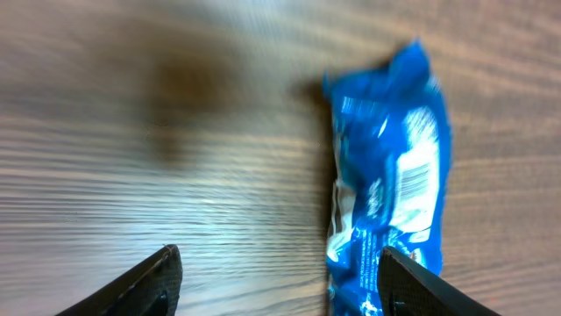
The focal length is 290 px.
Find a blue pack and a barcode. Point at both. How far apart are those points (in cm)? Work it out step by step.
Blue pack: pixel (392, 139), depth ~ 11.2 cm
Barcode: pixel (414, 183), depth ~ 11.8 cm
Gap across the image ~ 2.2 cm
Depth gap = 11.8 - 11.2 = 0.6 cm
Total distance = sqrt(gap across the image**2 + depth gap**2) = sqrt(2.2**2 + 0.6**2) = 2.3 cm
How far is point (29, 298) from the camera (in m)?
0.131
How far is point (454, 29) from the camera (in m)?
0.131
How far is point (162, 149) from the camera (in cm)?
12.1
